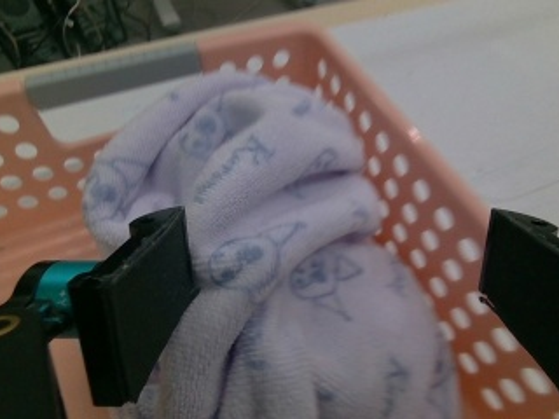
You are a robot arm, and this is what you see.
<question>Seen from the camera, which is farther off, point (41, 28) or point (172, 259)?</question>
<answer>point (41, 28)</answer>
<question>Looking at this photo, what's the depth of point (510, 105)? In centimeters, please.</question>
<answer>29.1 centimetres</answer>
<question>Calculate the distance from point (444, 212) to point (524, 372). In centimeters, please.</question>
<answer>6.4 centimetres</answer>
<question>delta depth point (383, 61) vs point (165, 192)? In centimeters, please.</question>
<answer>18.4 centimetres</answer>
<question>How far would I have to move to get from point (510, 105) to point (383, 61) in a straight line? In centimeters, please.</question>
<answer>11.0 centimetres</answer>
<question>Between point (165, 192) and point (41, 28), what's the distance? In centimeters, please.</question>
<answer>147.4 centimetres</answer>
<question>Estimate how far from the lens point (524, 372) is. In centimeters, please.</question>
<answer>13.1 centimetres</answer>
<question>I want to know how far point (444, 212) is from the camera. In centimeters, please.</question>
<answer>14.4 centimetres</answer>
